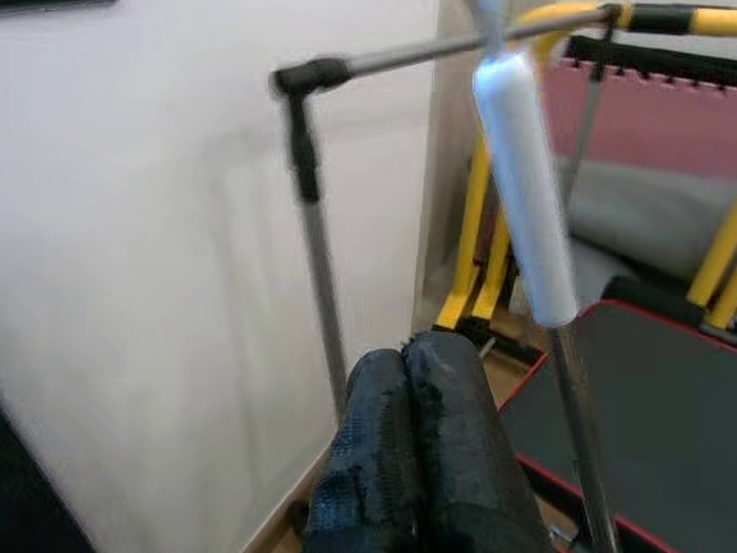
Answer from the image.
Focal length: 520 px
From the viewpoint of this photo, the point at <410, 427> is 7.6 cm away.
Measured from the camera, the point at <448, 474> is 6.5 cm away.
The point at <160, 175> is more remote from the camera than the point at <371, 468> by 37.6 cm.
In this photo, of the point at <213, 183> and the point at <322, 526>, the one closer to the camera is the point at <322, 526>.
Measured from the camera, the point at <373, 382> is 8.4 cm away.
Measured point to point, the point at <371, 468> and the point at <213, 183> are 46.5 cm apart.
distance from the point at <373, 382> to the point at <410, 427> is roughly 1.1 cm
